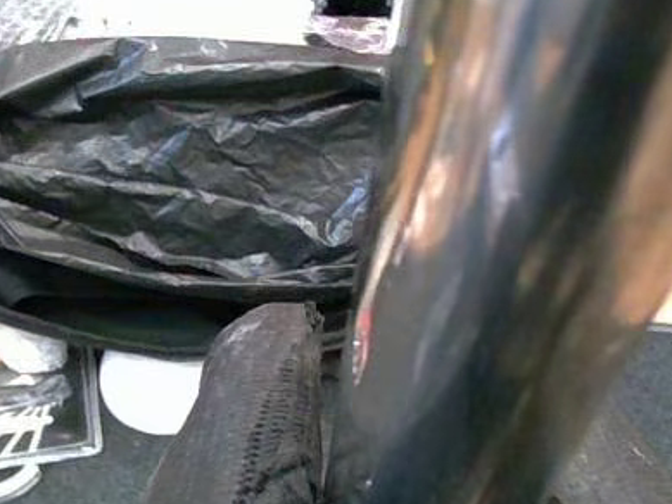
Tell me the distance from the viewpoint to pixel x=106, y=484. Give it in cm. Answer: 41.4 cm
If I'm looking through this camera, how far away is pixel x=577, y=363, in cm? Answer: 5.5 cm
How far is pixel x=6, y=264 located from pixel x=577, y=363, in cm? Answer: 41.7 cm
